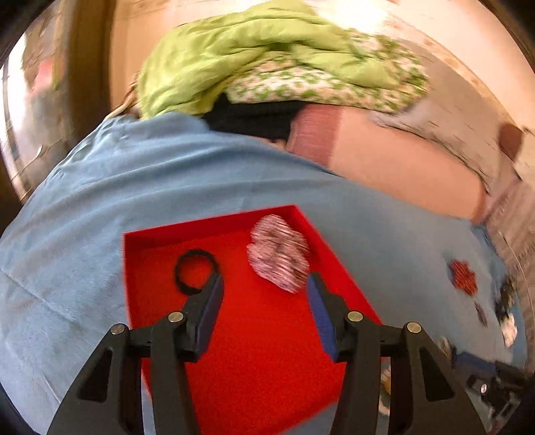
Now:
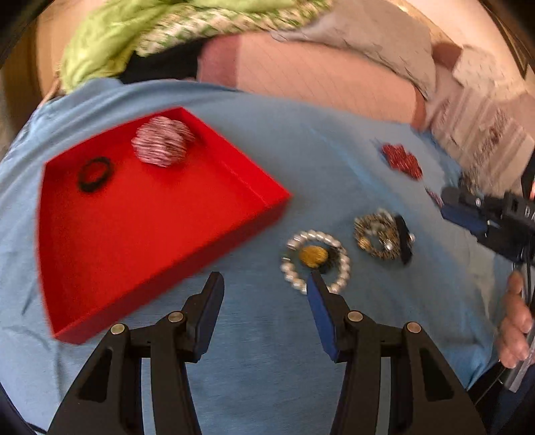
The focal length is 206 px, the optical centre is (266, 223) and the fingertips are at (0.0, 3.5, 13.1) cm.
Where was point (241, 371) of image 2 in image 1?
out of view
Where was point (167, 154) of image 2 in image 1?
[292, 282]
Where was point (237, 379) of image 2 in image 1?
out of view
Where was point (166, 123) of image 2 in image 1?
[285, 231]
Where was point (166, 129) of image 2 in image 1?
[288, 244]
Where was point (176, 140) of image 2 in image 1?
[301, 264]
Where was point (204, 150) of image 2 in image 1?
[318, 269]
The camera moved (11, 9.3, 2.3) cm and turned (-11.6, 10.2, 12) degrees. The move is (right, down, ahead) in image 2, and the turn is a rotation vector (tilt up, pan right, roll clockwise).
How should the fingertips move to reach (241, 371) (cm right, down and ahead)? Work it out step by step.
Same point in image 1: out of view, so can't triangulate
Estimated depth ≈ 11.9 cm
Right of the camera ≈ -1.7 cm
Down from the camera ≈ 10.6 cm
Offset = (right, down, depth) - fingertips = (-1.7, 10.6, 11.9) - (0.0, 3.5, 13.1) = (-1.7, 7.1, -1.2) cm
Would the fingertips close on that exact spot? no
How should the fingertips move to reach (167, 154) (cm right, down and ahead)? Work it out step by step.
Same point in image 1: (292, 282)
Lens distortion: too large to triangulate
Estimated depth ≈ 19.9 cm
Right of the camera ≈ -10.9 cm
Down from the camera ≈ -7.6 cm
Offset = (right, down, depth) - fingertips = (-10.9, -7.6, 19.9) - (0.0, 3.5, 13.1) = (-10.9, -11.1, 6.8) cm
Would the fingertips close on that exact spot? no
